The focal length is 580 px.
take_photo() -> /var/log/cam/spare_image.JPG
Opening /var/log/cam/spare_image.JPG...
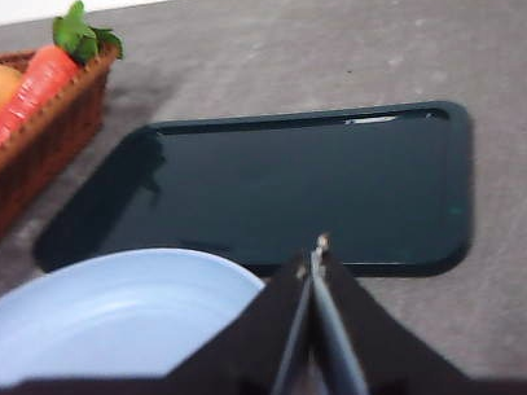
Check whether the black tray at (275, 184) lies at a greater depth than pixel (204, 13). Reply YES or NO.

NO

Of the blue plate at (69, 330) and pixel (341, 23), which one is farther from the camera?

pixel (341, 23)

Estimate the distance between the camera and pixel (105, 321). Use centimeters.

31.6cm

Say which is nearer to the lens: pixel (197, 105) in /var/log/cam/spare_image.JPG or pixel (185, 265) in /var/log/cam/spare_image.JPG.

pixel (185, 265) in /var/log/cam/spare_image.JPG

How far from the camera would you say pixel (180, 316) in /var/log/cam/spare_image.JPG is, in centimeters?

30.1cm

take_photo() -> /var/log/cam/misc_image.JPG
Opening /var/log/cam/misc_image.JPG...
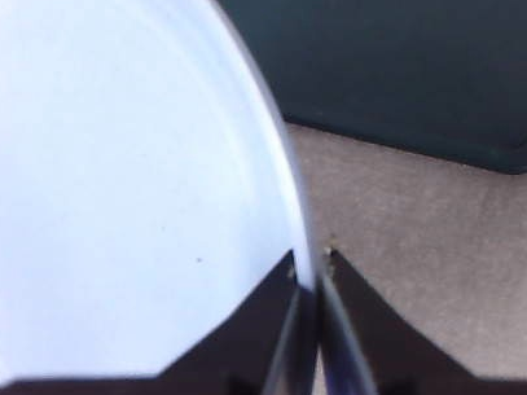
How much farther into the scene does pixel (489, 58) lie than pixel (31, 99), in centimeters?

16.3cm

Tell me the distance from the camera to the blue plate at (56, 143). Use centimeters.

18.0cm

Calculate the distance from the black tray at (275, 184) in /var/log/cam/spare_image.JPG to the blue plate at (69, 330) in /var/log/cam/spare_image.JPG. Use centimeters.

14.2cm

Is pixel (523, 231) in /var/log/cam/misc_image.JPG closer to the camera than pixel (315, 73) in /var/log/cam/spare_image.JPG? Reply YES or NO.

YES

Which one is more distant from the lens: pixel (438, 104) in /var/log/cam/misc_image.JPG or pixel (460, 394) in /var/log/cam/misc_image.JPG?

pixel (438, 104) in /var/log/cam/misc_image.JPG

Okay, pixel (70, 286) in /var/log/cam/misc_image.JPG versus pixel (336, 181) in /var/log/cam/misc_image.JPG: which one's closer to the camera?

pixel (70, 286) in /var/log/cam/misc_image.JPG

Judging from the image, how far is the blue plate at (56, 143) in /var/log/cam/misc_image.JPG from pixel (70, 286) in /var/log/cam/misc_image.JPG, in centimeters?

4.7cm

